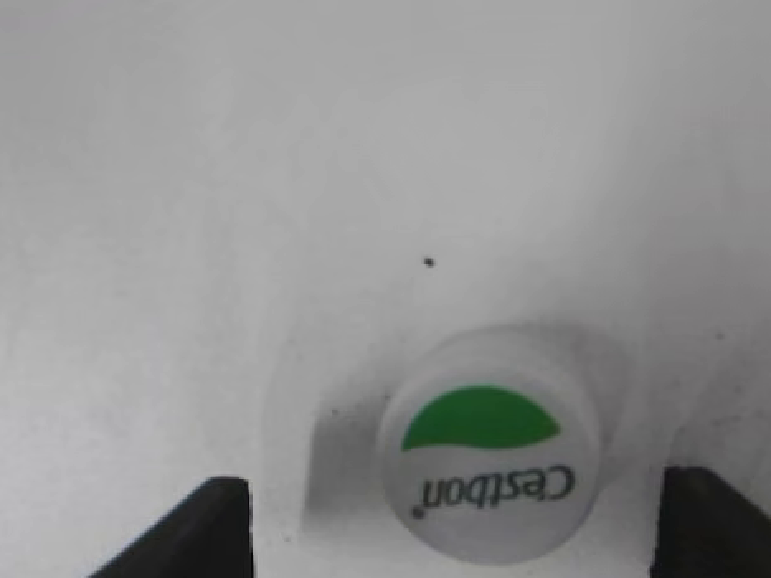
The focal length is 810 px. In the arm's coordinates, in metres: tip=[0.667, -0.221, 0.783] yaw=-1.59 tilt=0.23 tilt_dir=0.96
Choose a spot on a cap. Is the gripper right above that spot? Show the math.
Cap: pixel (492, 443)
Going straight down, the gripper lands at: (460, 536)
Error right in the picture ≈ 0.006 m
Error up in the picture ≈ 0.017 m
Picture right, in the arm's axes = (cos(yaw), sin(yaw)) = (cos(-1.59), sin(-1.59)) = (-0.019, -1.000)
Picture up, in the arm's axes = (-sin(yaw), cos(yaw)) = (1.000, -0.019)
Move = error right × picture right + error up × picture up = 0.006 × (-0.019, -1.000) + 0.017 × (1.000, -0.019) = (0.017, -0.006) m
New position = tip + move = (0.667, -0.221) + (0.017, -0.006) = (0.684, -0.227) m
Length of the move = √(0.017² + (-0.006)²) = 0.018 m
Lined up (within 0.02 m)? 0.018 < 0.02, so yes
